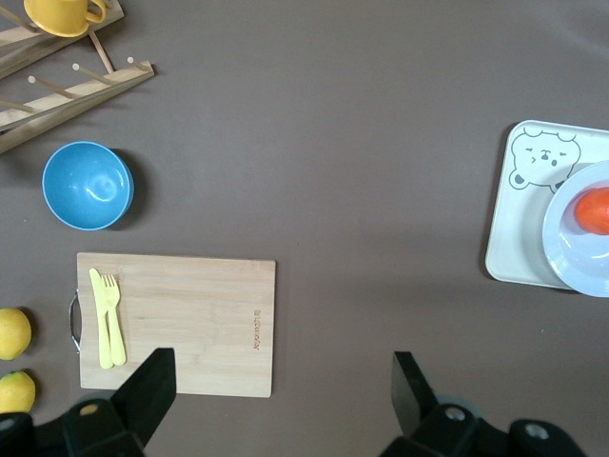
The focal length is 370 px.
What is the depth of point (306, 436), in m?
0.65
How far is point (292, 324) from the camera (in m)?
0.63
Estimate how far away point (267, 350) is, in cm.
62.6
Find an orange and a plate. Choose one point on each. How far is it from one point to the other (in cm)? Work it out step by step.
Orange: pixel (595, 210), depth ≈ 56.3 cm
Plate: pixel (571, 258), depth ≈ 62.0 cm
Difference in the image plane ≈ 7.8 cm
Depth difference = 62.0 - 56.3 = 5.7 cm
Straight-line distance = √(difference in the image plane² + depth difference²) = √(7.8² + 5.7²) = 9.7 cm
